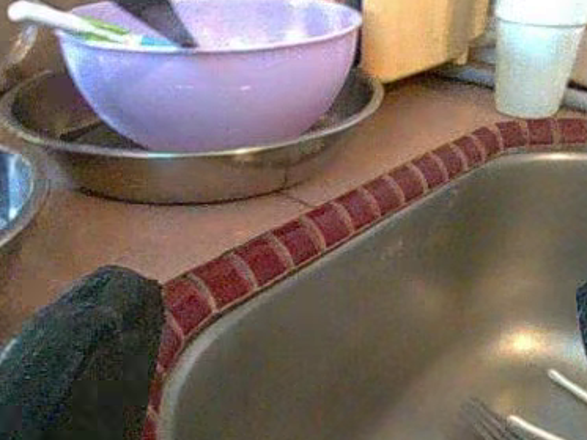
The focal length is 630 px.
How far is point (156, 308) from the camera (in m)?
0.092
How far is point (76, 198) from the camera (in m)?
0.274
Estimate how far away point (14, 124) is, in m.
0.270
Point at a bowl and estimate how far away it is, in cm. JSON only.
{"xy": [266, 73], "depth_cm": 25.6}
